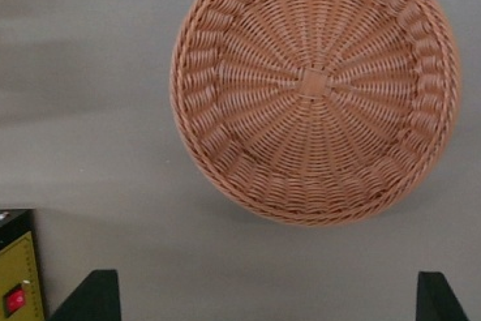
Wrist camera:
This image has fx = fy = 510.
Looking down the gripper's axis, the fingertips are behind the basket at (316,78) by 0.40 m.
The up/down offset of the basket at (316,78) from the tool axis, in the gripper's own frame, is 0.03 m up.
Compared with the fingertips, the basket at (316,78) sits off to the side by 0.02 m right.
